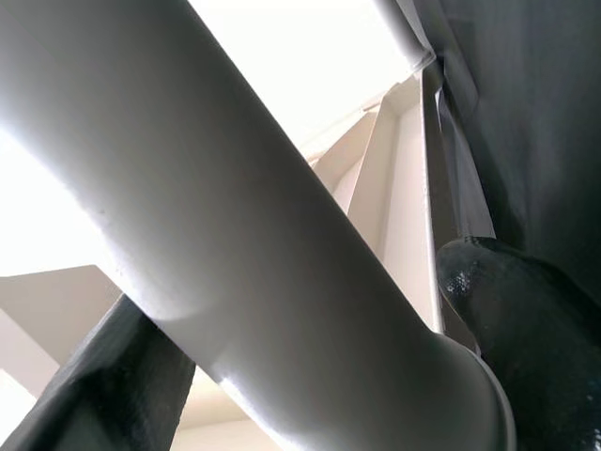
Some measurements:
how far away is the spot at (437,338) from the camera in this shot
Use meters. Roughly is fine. 0.07 m.
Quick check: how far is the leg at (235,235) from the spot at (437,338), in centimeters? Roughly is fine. 4 cm.
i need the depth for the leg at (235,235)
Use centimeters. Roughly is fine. 6 cm.
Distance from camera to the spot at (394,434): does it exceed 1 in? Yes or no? Yes.
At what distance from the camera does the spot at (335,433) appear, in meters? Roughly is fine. 0.06 m.
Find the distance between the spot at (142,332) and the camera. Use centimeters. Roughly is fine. 6 cm.
